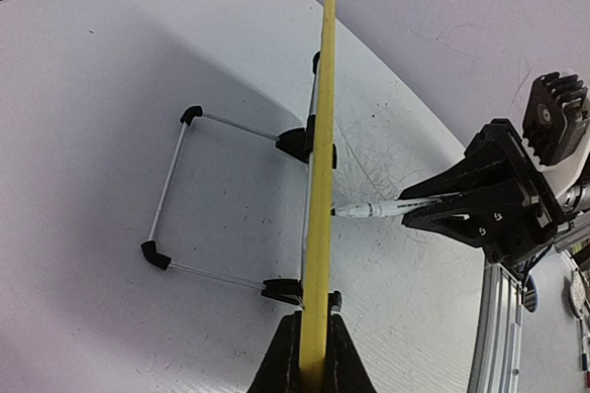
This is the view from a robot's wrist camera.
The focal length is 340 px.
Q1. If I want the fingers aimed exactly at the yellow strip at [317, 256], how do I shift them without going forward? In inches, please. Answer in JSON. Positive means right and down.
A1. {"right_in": 0.0, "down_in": -1.1}

